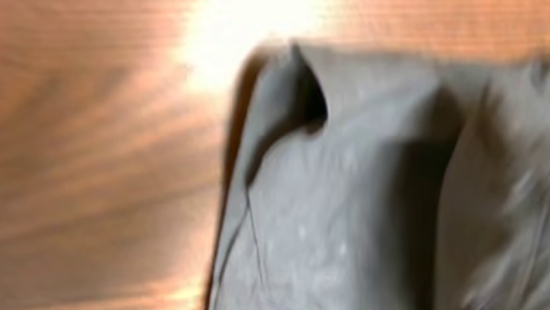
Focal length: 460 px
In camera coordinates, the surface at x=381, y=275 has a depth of 29.5 centimeters.
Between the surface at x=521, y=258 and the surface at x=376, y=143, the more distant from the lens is the surface at x=376, y=143.
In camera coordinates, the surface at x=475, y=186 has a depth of 24.6 centimeters.
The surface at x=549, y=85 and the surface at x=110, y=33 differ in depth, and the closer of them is the surface at x=110, y=33.
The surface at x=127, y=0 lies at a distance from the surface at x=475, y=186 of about 20.6 centimeters.
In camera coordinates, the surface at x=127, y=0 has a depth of 24.0 centimeters.
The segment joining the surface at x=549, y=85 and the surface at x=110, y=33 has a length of 26.3 centimeters.
